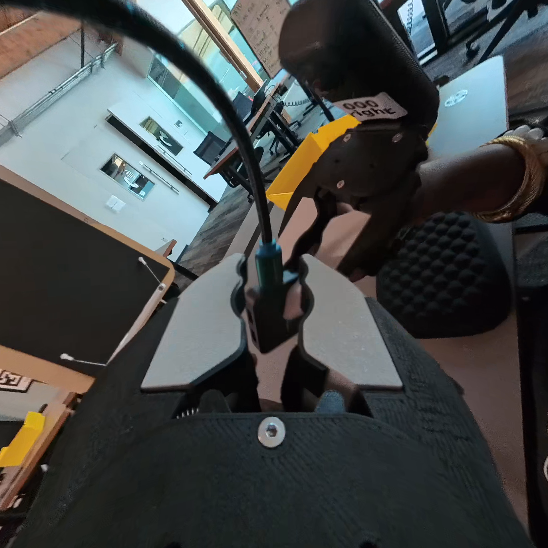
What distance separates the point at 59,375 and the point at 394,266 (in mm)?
668

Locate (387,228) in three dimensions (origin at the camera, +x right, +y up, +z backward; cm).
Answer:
(6.8, 2.7, -13.7)

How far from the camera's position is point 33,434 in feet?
4.572

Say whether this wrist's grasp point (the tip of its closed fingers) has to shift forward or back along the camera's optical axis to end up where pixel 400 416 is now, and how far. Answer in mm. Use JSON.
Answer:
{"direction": "back", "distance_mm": 88}

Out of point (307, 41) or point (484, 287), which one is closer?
point (307, 41)

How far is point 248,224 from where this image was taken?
0.874 meters

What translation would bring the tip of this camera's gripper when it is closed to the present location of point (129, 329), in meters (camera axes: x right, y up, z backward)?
(-0.337, -0.139, -0.392)

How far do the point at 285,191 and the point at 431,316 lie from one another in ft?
1.518

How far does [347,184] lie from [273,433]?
155mm

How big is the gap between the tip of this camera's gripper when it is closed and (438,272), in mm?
225

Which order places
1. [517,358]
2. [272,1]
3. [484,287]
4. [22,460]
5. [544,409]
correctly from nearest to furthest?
1. [544,409]
2. [517,358]
3. [484,287]
4. [272,1]
5. [22,460]

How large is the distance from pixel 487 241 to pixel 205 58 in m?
6.494

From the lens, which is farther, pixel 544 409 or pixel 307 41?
pixel 544 409

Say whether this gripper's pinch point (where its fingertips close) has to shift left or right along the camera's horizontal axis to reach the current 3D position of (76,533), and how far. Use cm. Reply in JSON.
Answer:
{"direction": "left", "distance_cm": 3.1}

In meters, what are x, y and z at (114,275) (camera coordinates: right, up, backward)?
(-0.378, -0.003, -0.546)

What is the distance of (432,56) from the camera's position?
6.712 feet

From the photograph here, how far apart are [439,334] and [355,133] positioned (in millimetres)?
215

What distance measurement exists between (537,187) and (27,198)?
2.711 ft

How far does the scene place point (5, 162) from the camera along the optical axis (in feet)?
10.898

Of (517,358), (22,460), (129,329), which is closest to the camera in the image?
(517,358)

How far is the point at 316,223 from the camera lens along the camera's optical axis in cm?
17.3

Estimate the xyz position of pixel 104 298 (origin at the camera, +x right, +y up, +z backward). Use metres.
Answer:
(-0.390, -0.056, -0.530)

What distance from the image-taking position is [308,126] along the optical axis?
3.521 metres

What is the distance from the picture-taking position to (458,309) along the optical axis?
0.232 m

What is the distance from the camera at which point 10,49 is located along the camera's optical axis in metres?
2.995

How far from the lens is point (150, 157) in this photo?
4.574m

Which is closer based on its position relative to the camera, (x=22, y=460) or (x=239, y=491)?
(x=239, y=491)
